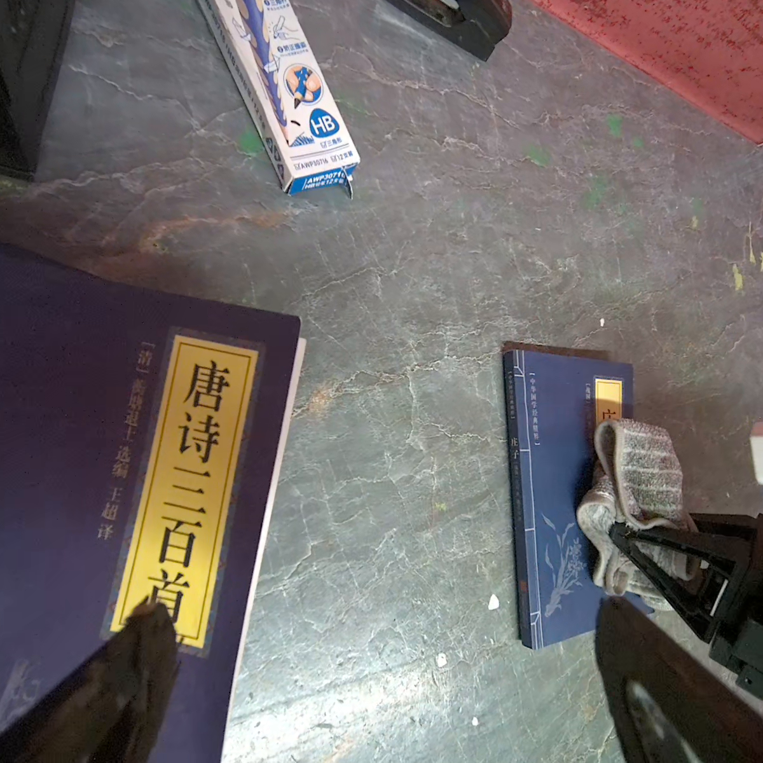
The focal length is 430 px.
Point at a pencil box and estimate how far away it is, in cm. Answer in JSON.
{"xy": [303, 112], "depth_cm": 24.7}
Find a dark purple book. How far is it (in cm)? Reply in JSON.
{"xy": [11, 462], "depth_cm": 13.4}
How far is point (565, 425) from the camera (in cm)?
32.1
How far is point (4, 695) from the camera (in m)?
0.127
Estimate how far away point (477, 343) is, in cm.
30.7
